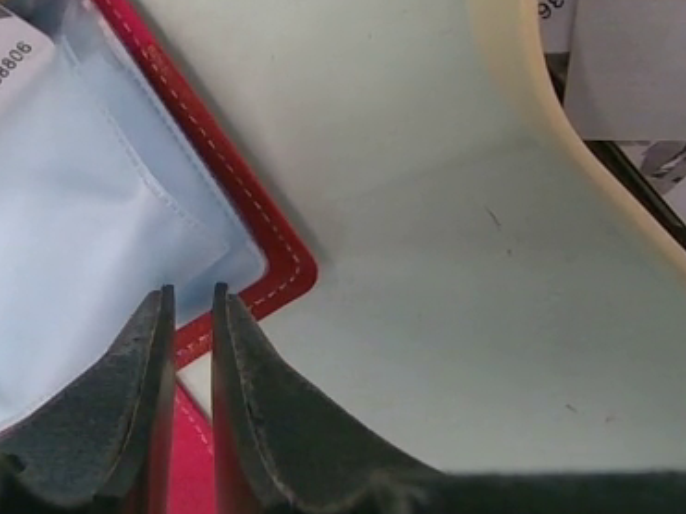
Of the two, pixel (563, 202) and pixel (387, 465), which is closest to the camera? Format: JSON
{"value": "pixel (387, 465)"}

Give me the range from the camera to pixel (553, 426). [m] Format: JSON
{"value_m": 0.188}

Distance from pixel (563, 202) to pixel (298, 322)? [m] Format: JSON
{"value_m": 0.058}

Let me know whether pixel (411, 331) is farther from the camera than 0.3 meters. Format: JSON
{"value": false}

How far back from the lens is pixel (298, 322)? [m] Format: JSON
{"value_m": 0.173}

Ranking pixel (629, 368) and pixel (163, 208) by distance from the camera, which comes out farther? Format: JSON
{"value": "pixel (629, 368)"}

